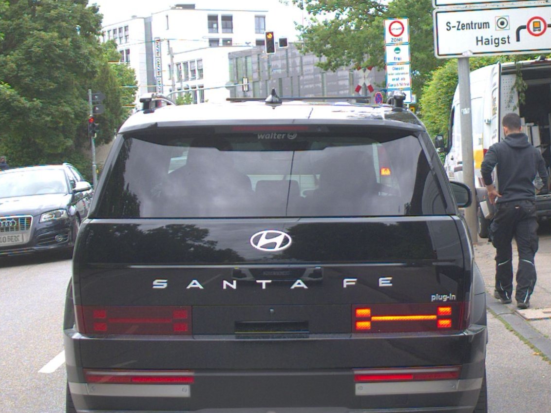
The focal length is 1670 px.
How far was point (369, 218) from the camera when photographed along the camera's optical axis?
680 cm

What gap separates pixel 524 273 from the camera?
15.2m

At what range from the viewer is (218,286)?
265 inches

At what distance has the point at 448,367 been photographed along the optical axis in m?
6.86

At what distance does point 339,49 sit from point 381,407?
5973 cm

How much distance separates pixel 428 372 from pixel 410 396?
0.42 ft

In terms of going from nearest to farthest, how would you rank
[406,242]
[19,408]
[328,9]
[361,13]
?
1. [406,242]
2. [19,408]
3. [328,9]
4. [361,13]

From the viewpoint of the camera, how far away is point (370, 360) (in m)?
6.68

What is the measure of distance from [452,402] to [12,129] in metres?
55.0

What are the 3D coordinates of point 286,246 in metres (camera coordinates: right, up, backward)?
(0.04, -0.16, -6.54)

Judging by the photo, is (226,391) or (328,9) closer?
(226,391)

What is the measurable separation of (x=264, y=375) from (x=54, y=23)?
54.0 m

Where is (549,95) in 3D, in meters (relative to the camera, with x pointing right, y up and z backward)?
(4.43, 1.77, -26.81)

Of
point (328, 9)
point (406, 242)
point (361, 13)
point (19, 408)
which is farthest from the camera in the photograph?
point (361, 13)

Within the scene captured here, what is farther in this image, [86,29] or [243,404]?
[86,29]

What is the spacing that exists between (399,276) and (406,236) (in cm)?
18

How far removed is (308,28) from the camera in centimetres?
6578

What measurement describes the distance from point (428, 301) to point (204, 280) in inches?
35.7

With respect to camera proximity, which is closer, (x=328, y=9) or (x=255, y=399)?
(x=255, y=399)

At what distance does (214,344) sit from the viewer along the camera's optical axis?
6.73 metres

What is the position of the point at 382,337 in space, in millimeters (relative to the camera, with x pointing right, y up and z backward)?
(428, -519, -6681)

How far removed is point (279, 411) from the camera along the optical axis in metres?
6.81

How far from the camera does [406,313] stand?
6725 millimetres
